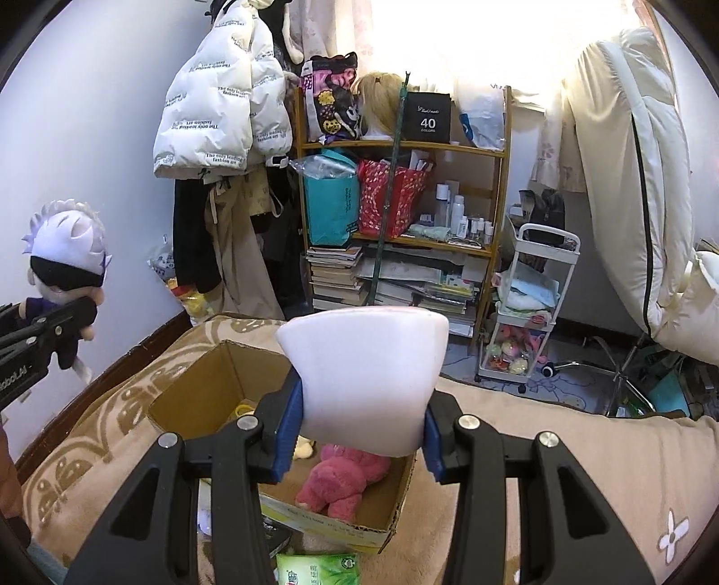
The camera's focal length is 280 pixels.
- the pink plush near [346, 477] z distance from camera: 22.5 cm.
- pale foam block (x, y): [364, 374]
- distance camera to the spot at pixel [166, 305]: 107.0 cm.
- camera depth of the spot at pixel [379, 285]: 103.0 cm.
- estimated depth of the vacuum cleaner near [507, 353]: Not in frame.
